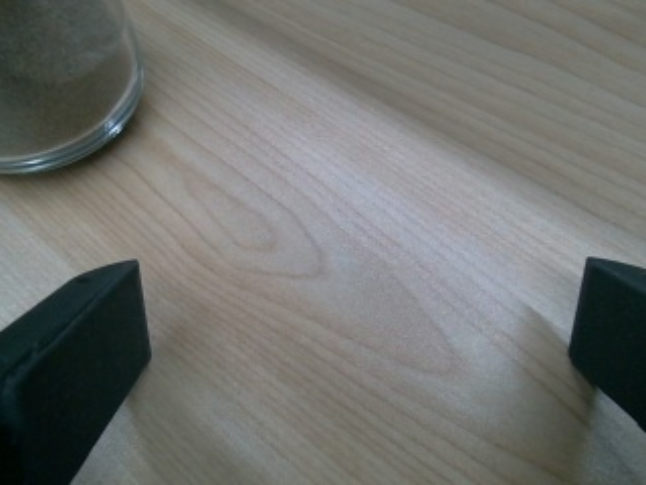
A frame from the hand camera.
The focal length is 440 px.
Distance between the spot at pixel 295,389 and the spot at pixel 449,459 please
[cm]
4.5 cm.

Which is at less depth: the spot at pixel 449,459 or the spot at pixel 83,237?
The spot at pixel 449,459.

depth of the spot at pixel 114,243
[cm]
14.2 cm.

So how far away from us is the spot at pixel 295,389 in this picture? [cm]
12.3 cm.

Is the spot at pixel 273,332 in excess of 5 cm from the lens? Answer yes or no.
Yes.

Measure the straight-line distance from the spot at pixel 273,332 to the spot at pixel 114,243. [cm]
6.1 cm.

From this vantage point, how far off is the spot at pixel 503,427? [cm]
12.0 cm.

